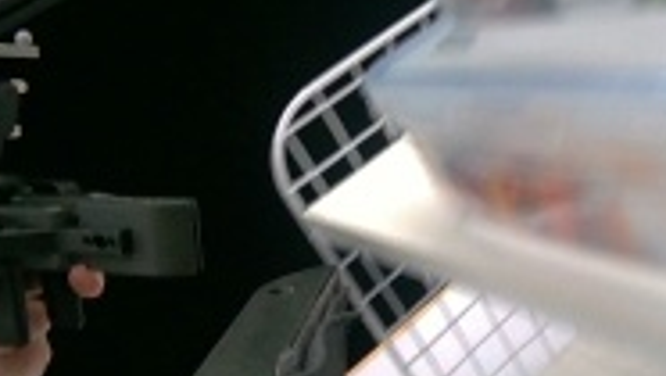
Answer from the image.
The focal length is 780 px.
The point at (284, 1) is how far from the camera in inches? Reply in plain English. -> Its depth is about 48.6 inches.
From where this photo was taken, how far away is the point at (614, 341) in inches? Reply in plain English. -> The point at (614, 341) sits about 8.6 inches away.
Do you think the point at (452, 80) or the point at (12, 266) is closer to the camera? Reply in plain English. -> Should be the point at (452, 80).
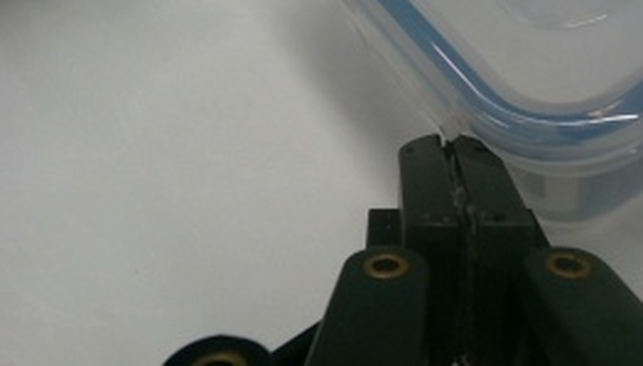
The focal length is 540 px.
The point at (190, 197) is how far from the camera in inches? Reply in plain English. -> Its depth is about 6.5 inches.
From where this photo was taken, how far away is the point at (128, 13) in inches? Reply in plain English. -> The point at (128, 13) sits about 8.5 inches away.
Do you think the point at (217, 190) or the point at (123, 99) is closer to the camera? Reply in plain English. -> Should be the point at (217, 190).
